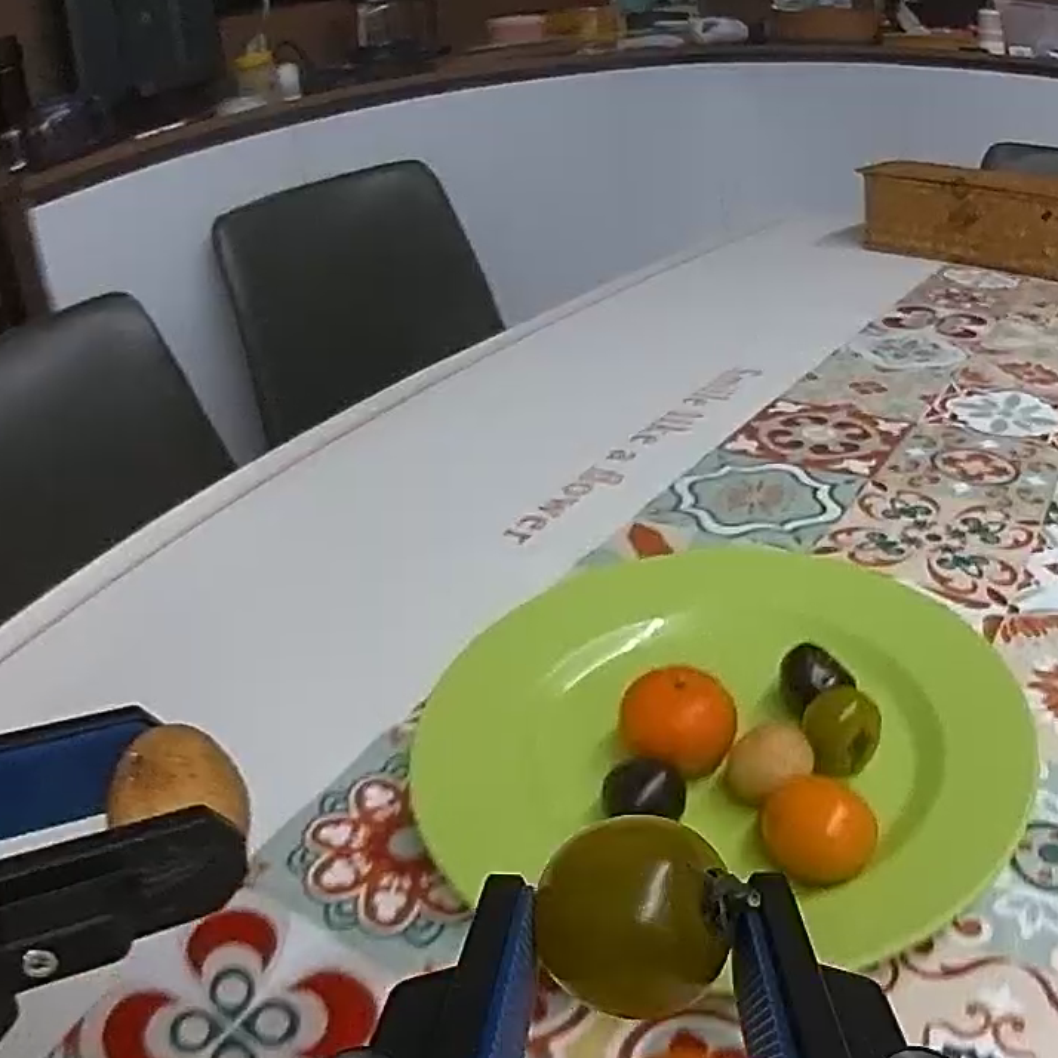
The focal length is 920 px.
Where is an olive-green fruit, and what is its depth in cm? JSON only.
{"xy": [630, 935], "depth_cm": 11.4}
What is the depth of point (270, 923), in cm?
28.4
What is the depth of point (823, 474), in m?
0.506
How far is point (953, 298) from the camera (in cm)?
79.1
